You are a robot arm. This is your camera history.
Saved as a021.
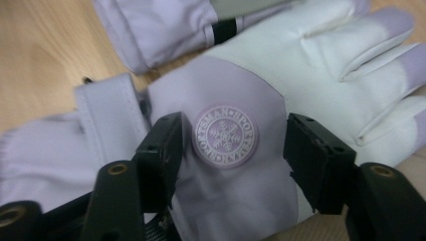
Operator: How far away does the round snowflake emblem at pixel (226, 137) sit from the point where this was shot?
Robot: 3.6 inches.
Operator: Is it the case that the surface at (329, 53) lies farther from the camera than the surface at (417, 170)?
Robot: No.
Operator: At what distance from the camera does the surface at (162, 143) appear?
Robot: 2.8 inches.
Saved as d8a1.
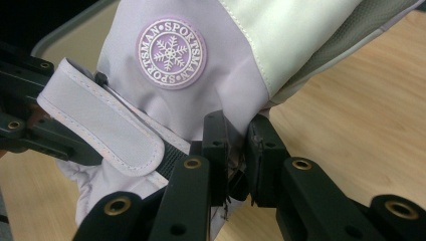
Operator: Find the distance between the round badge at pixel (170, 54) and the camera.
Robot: 3.5 inches.
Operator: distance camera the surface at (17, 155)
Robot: 12.8 inches.
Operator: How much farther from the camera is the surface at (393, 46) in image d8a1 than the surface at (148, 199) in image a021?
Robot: 8.7 inches.
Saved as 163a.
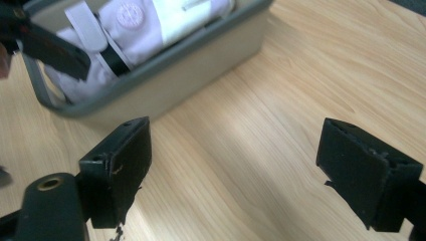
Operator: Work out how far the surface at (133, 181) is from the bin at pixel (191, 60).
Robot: 6.7 inches.
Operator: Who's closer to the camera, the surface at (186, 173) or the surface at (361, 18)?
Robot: The surface at (186, 173).
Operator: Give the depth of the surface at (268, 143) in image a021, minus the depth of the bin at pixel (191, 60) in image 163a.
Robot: -5.1 inches.
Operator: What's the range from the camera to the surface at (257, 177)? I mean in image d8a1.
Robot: 3.2 inches.
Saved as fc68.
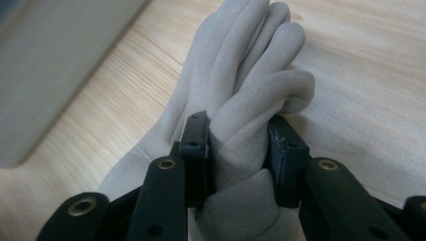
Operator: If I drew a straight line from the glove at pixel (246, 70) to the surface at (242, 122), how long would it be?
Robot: 1.1 inches.
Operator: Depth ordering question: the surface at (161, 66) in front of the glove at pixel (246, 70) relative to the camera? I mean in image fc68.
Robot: No.
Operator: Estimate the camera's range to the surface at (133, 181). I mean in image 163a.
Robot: 3.0 inches.
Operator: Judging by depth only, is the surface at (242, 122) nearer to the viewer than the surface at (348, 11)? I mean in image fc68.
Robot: Yes.
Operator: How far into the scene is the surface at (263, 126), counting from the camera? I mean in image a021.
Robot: 3.8 inches.
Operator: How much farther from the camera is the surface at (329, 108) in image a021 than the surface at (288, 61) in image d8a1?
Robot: 0.9 inches.
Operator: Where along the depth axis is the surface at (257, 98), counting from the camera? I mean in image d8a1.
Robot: 3.6 inches.
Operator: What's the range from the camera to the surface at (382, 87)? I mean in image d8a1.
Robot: 10.5 inches.
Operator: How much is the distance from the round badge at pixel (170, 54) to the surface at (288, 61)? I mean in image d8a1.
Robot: 1.9 inches.
